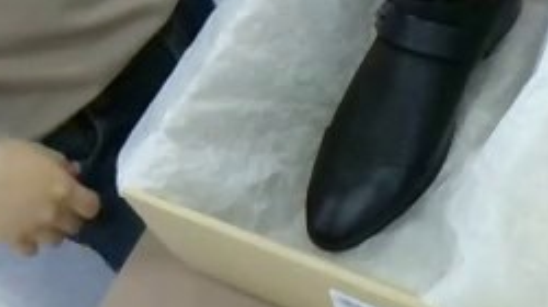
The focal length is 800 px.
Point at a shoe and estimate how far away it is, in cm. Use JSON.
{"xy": [452, 7], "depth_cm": 49.9}
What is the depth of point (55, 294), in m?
1.773
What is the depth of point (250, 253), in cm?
44.9
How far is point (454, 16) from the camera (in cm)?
50.1
